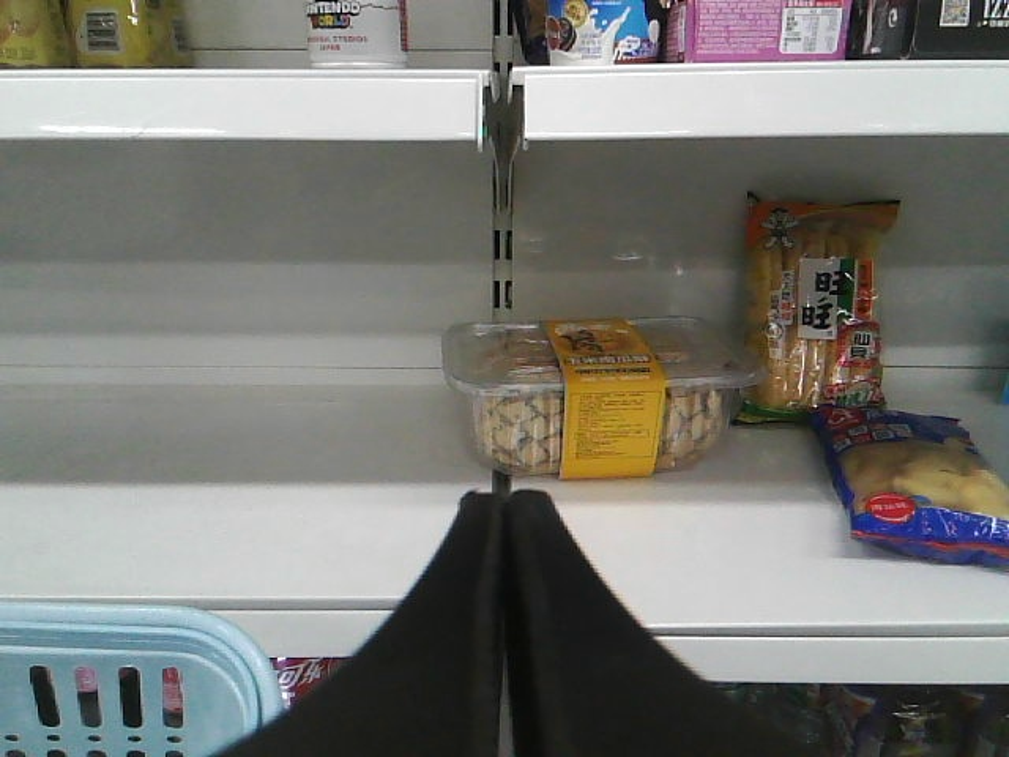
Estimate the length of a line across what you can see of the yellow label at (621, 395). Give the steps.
Real size ≈ 7.1 cm
Edges: (565, 402), (664, 391)
Size in the image = √((664 − 565)² + (402 − 391)²) = 100 px
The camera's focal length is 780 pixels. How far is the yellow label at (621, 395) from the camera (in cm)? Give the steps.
Distance = focal length × real size / size in the image = 780 × 7.1 / 100 = 55.4 cm
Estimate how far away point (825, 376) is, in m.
0.677
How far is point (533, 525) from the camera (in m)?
0.102
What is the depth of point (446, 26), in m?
0.675
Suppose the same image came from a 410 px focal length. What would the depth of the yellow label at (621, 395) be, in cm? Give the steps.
Distance = focal length × real size / size in the image = 410 × 7.1 / 100 = 29.1 cm
